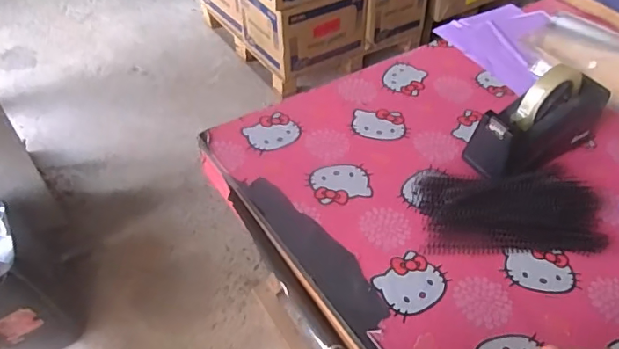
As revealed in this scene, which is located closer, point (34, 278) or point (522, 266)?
point (522, 266)

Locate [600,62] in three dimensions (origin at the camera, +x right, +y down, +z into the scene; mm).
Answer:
(569, -219, 967)

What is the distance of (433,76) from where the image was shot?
2.907 feet

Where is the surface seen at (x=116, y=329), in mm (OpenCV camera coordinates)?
(-579, 469, 1565)

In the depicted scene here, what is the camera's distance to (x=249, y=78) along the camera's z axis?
2.606 meters

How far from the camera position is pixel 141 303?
1.633 metres

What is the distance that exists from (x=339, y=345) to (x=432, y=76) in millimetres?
518

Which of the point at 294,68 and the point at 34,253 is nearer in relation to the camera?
the point at 34,253

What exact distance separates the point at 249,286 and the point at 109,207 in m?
0.658

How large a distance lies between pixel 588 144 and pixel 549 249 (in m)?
0.237

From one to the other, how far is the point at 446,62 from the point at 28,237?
3.769 ft

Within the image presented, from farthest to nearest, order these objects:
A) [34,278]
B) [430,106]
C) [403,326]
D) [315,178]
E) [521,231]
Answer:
[34,278] → [430,106] → [315,178] → [521,231] → [403,326]

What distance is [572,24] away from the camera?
988mm

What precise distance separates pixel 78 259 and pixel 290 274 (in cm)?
133.0

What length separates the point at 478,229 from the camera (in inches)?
24.96

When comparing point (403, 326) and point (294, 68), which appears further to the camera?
point (294, 68)

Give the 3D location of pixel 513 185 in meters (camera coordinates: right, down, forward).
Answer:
(0.269, 0.015, 0.650)

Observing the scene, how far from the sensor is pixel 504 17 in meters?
1.018

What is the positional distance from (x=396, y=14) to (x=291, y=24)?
2.029ft

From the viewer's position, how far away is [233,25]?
2469 mm

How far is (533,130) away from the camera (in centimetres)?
68.6

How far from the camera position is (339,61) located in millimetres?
2409

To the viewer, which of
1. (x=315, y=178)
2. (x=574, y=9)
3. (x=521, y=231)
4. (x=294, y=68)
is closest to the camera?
(x=521, y=231)
